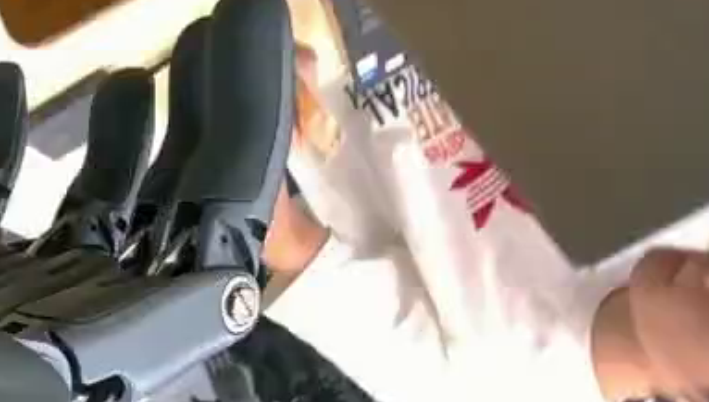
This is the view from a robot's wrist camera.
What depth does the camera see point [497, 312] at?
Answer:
I'd estimate 36.2 inches.
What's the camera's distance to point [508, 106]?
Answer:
About 14.0 inches from the camera.
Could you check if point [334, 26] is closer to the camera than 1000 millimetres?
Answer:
yes
